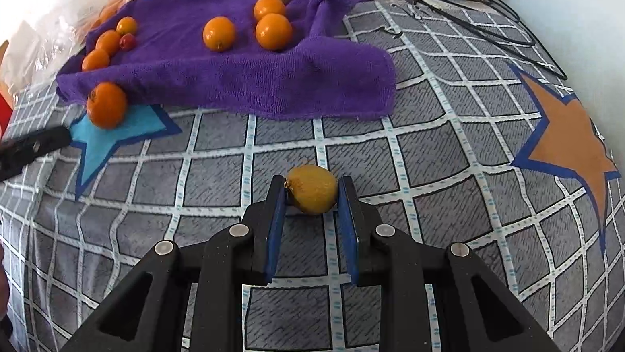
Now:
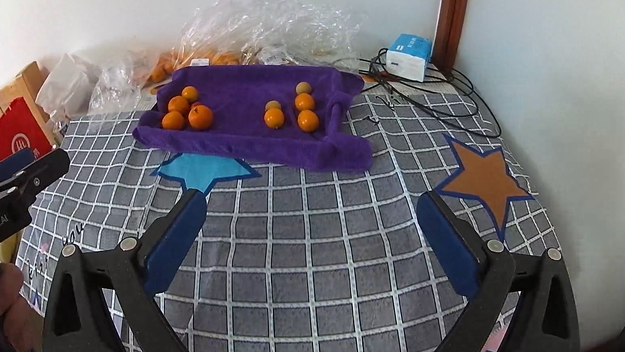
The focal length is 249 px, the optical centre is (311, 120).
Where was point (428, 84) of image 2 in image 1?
[464, 2]
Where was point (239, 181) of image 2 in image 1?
[146, 143]
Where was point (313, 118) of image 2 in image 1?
[281, 25]
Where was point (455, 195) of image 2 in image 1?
[548, 169]
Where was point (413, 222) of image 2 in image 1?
[493, 238]
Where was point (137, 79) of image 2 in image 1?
[83, 28]
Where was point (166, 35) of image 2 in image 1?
out of view
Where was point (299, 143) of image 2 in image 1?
[243, 61]
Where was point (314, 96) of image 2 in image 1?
[293, 4]
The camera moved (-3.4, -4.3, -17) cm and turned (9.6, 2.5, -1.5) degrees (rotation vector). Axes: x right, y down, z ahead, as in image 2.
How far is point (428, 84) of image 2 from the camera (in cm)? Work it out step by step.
Match in image 1: (464, 2)
Lens distortion: too large to triangulate
Estimated depth: about 49.9 cm
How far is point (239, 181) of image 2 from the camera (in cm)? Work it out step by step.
Match in image 1: (146, 143)
Lens distortion: too large to triangulate
Estimated depth: about 31.4 cm
